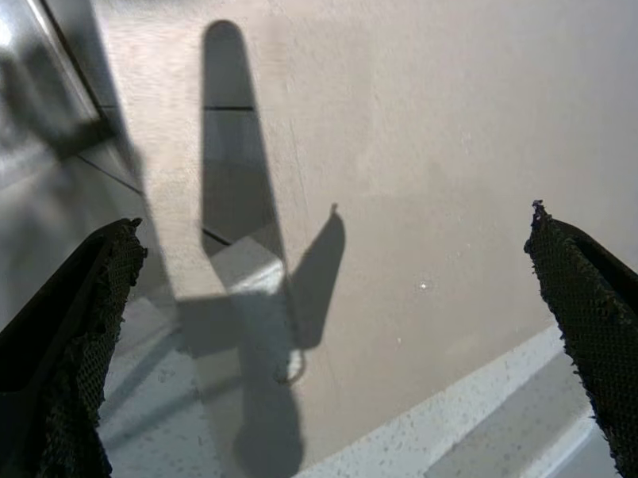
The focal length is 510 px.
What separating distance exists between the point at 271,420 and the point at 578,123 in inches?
8.85

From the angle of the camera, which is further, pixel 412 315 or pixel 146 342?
pixel 412 315

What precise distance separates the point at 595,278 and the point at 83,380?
93 millimetres

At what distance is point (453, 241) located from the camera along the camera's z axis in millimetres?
258

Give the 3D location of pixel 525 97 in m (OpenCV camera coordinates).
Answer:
(0.101, -0.070, 0.260)

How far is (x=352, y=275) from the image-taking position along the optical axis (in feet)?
0.753

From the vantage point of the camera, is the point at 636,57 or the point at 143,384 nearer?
the point at 143,384

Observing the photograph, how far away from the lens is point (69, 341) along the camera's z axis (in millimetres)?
79

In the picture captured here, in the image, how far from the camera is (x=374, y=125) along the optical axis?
0.218 meters

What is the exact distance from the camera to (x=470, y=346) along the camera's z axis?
28.4cm

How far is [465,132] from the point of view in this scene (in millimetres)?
245

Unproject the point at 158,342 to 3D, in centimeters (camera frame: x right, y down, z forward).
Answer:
(-6.2, 4.0, 19.2)

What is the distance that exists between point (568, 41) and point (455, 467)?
0.237m

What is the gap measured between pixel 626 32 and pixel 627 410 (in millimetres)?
273

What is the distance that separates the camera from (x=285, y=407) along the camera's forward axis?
22.7cm

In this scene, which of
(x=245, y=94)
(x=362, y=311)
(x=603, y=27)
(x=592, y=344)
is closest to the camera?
(x=592, y=344)

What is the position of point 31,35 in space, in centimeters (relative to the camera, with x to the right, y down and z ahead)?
(-46.0, -32.5, 79.4)

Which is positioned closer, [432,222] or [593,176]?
[432,222]

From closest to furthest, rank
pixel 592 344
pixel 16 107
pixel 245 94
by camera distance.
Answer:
1. pixel 592 344
2. pixel 245 94
3. pixel 16 107

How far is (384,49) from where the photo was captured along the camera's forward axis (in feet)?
0.695

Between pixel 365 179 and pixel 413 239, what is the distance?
0.042m

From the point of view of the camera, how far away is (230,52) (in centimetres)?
18.0

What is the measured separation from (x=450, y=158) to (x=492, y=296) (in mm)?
86
